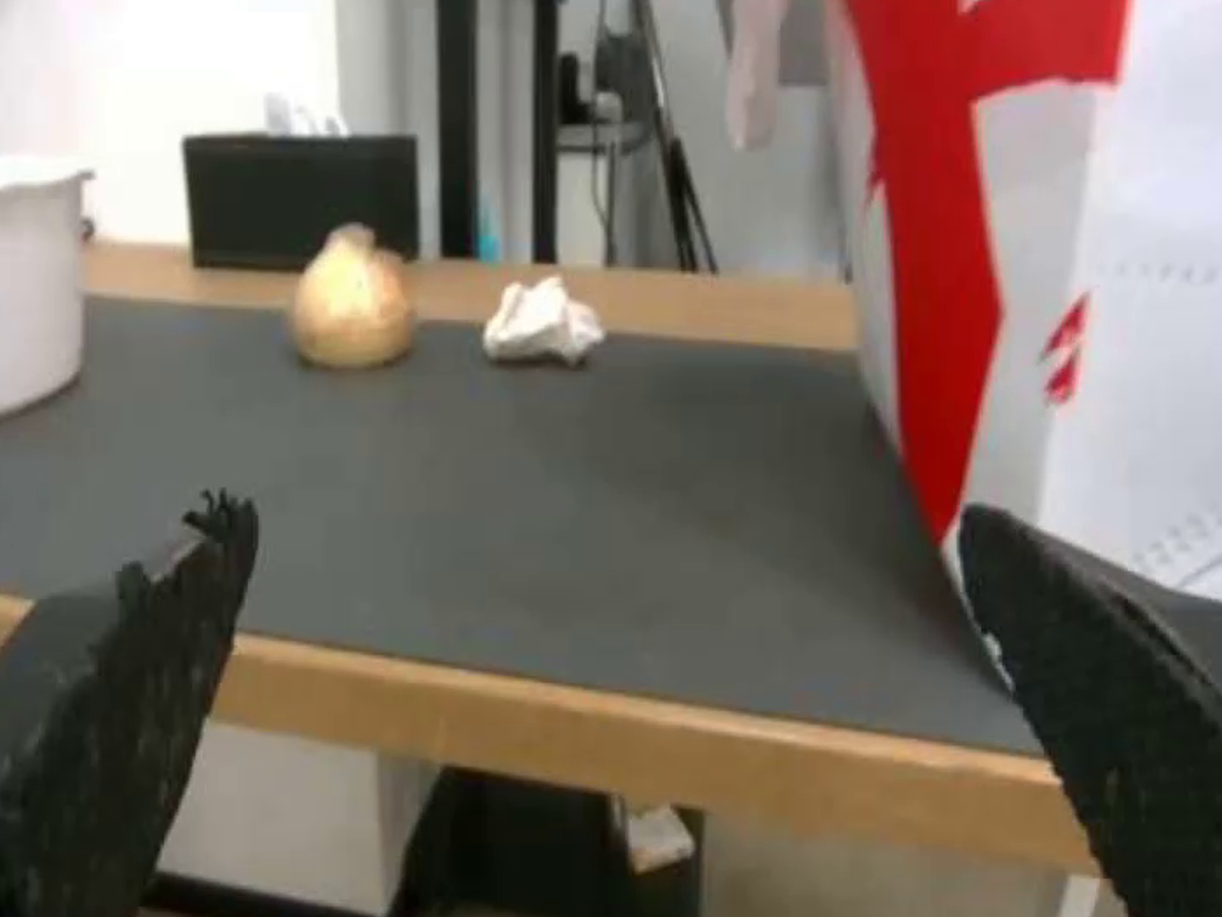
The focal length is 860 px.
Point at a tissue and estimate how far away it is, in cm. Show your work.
Position in the image: (543, 320)
Edges: (492, 317), (600, 322)
Size in the image = √((600 - 492)² + (322 - 317)²) = 108 px
True size ≈ 7.3 cm
Depth = focal length × true size / size in the image = 860 × 7.3 / 108 = 58.1 cm
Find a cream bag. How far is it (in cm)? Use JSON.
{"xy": [351, 303], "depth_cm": 53.7}
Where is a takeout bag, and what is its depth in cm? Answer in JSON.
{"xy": [1189, 248], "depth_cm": 21.2}
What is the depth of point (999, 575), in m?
0.115
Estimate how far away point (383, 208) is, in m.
0.830
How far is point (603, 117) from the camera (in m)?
2.030
